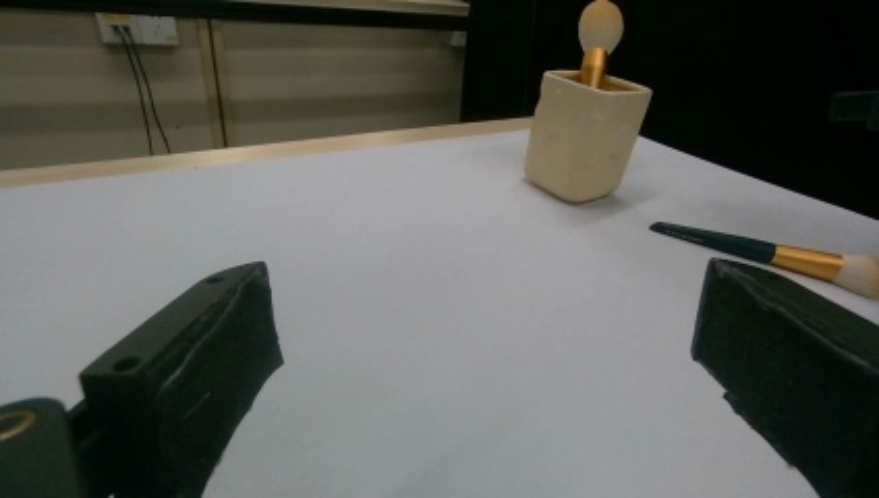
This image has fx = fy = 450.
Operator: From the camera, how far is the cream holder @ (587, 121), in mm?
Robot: Roughly 394 mm from the viewpoint.
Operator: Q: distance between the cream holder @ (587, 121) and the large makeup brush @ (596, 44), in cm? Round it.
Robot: It comes to 10 cm.
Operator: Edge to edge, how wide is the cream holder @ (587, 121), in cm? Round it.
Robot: Best guess: 10 cm.
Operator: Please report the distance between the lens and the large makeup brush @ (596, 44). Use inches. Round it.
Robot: Estimated at 17 in.
